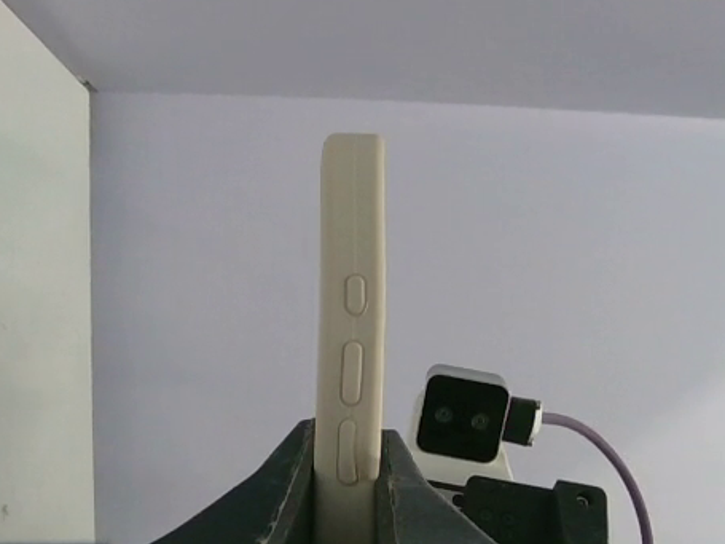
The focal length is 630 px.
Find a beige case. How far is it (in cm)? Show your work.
Pixel: (351, 339)
Edges: (316, 435), (380, 437)
Size in the image = √((380 - 316)² + (437 - 435)²) = 64 px
True size ≈ 1.1 cm
Distance = focal length × true size / size in the image = 630 × 1.1 / 64 = 10.8 cm
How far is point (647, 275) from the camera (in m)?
0.772
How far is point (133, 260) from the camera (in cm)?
69.5
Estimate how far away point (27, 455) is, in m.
0.507
